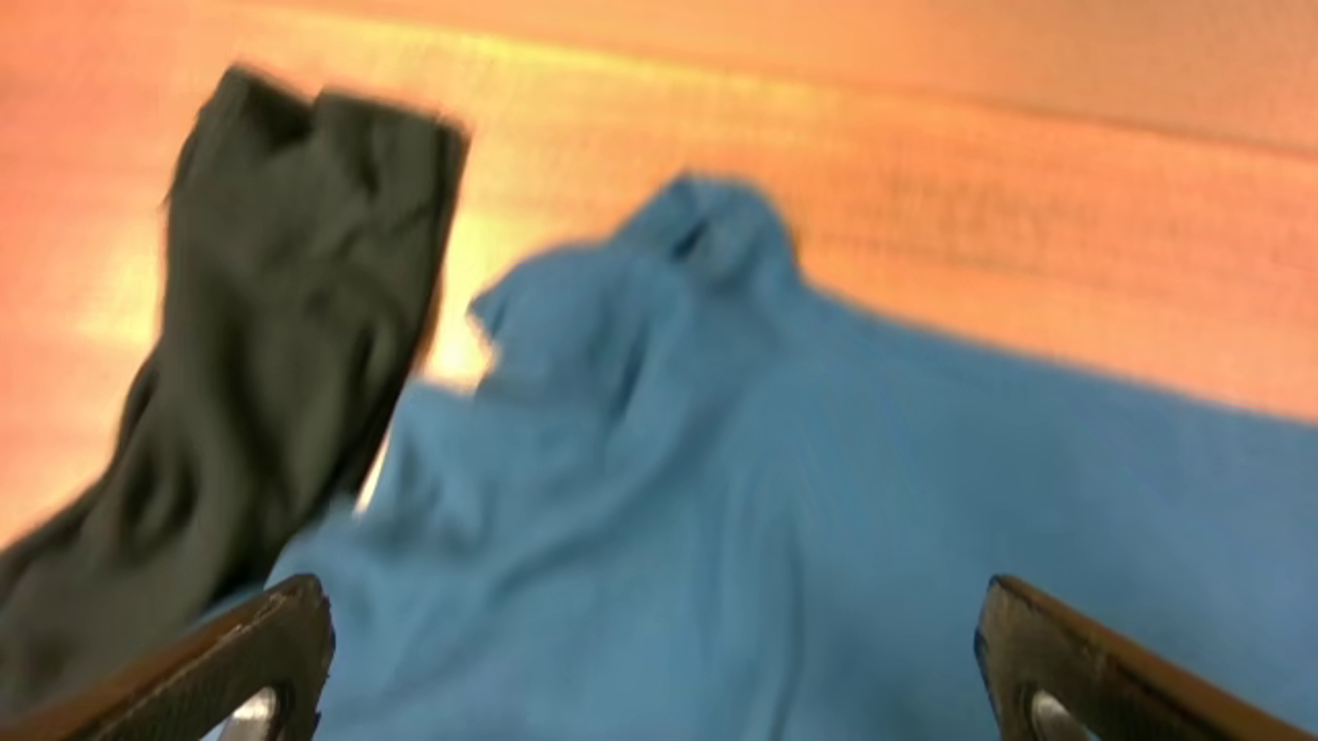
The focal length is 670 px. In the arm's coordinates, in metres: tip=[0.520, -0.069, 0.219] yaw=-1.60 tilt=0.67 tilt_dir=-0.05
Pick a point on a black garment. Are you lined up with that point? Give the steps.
Black garment: at (314, 194)
Going straight down, the gripper lands at: (650, 546)
Gap right in the image ~ -0.162 m
Gap up in the image ~ 0.161 m
Image right, in the arm's axes = (cos(yaw), sin(yaw)) = (cos(-1.60), sin(-1.60)) = (-0.029, -1.000)
Image up, in the arm's axes = (-sin(yaw), cos(yaw)) = (1.000, -0.029)
Move = gap right * image right + gap up * image up = -0.162 * (-0.029, -1.000) + 0.161 * (1.000, -0.029) = (0.166, 0.157) m
Goal = tip + move = (0.520, -0.069) + (0.166, 0.157) = (0.686, 0.088) m
Distance to move = sqrt(0.166**2 + 0.157**2) = 0.228 m
Lined up (within 0.02 m)? 0.228 >= 0.02, so no
